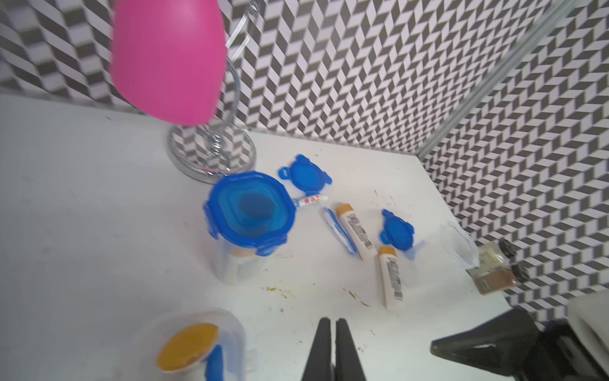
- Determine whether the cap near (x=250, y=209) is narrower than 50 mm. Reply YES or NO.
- NO
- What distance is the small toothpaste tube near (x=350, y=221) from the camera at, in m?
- about 0.449 m
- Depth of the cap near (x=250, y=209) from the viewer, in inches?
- about 8.6 in
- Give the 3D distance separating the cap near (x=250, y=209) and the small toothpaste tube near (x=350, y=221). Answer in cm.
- about 26.5 cm
